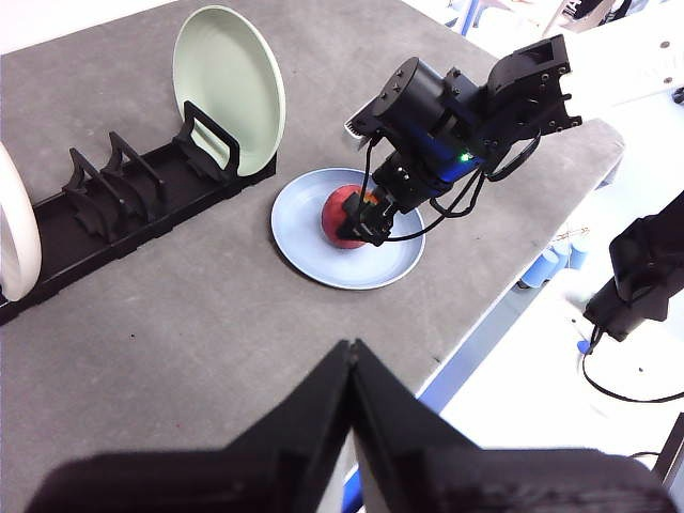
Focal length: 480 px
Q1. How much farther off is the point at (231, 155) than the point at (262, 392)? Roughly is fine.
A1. The point at (231, 155) is 11 cm farther back.

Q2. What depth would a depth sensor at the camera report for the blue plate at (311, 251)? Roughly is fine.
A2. The depth is 60 cm.

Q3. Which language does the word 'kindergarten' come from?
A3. German

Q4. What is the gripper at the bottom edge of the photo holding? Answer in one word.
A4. Nothing

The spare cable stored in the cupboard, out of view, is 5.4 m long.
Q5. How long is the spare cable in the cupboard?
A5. 5.4 m

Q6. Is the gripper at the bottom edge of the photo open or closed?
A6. It looks closed, with its fingertips together.

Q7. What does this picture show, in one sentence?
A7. A black robot arm reaches over a grey tabletop to a round red object on a light blue plate, with a black dish rack holding pale plates nearby.

